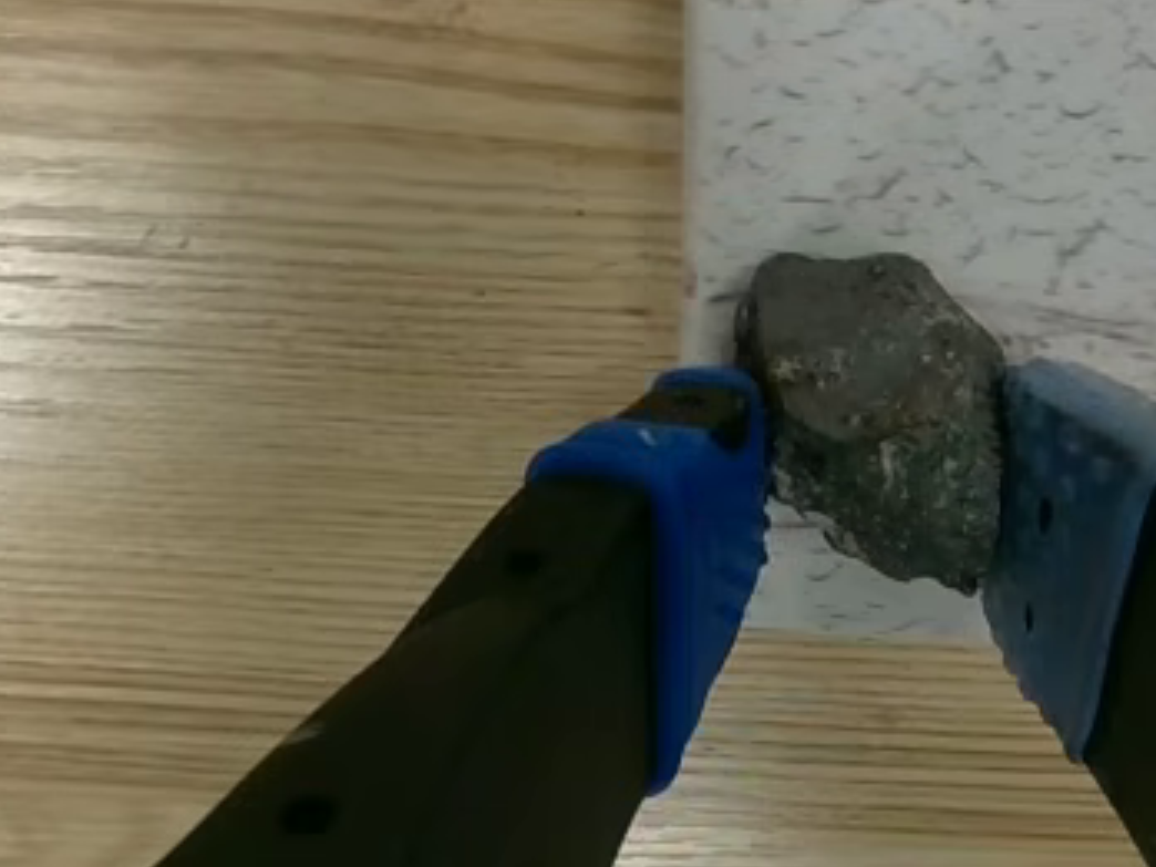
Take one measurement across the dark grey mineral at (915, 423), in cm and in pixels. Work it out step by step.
Physical size ≈ 2.1 cm
Opposite edges: (775, 423), (998, 423)
Size in the image = 998 − 775 = 223 px
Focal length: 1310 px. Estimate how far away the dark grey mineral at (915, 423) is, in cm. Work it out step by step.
Depth = focal length × physical size / size in the image = 1310 × 2.1 / 223 = 12.3 cm
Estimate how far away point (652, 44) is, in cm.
11.2
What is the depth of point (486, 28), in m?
0.11
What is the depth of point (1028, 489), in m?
0.12
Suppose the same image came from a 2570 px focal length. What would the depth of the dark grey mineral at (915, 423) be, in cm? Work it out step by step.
Depth = focal length × physical size / size in the image = 2570 × 2.1 / 223 = 24.2 cm
